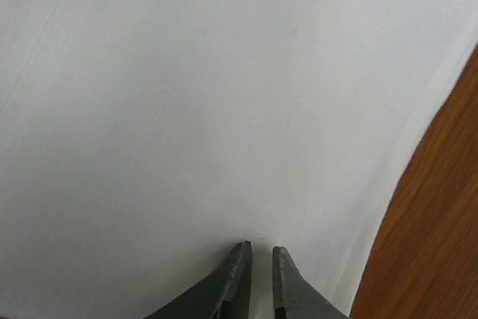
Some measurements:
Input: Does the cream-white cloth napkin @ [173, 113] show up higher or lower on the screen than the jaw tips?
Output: higher
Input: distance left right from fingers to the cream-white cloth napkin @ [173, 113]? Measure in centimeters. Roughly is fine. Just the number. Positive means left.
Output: 3
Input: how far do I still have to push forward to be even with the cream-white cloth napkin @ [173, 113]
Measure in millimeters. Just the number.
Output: 22
